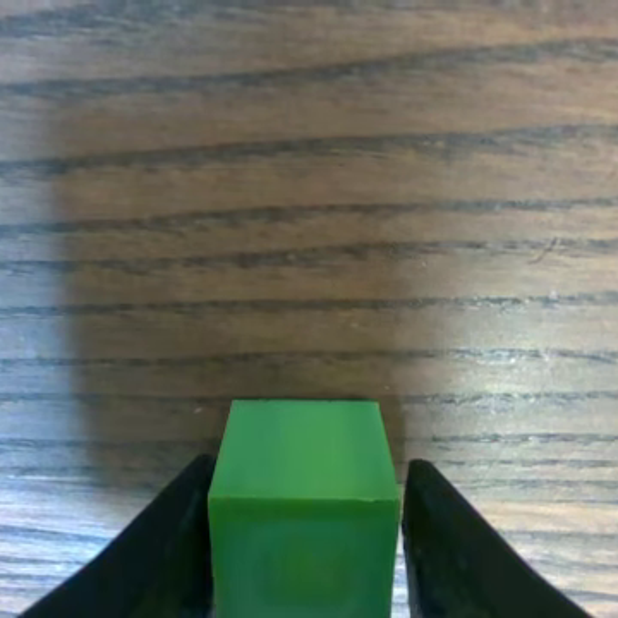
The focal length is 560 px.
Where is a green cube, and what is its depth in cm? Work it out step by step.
Location: (302, 490)
Endpoints: (210, 508), (399, 508)
Span in pixels = 399 - 210 = 189 px
Real span: about 2.5 cm
Distance = focal length * real span / span in pixels = 560 * 2.5 / 189 = 7.4 cm
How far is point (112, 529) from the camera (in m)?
0.109
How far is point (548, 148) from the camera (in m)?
0.085
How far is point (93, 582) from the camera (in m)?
0.065
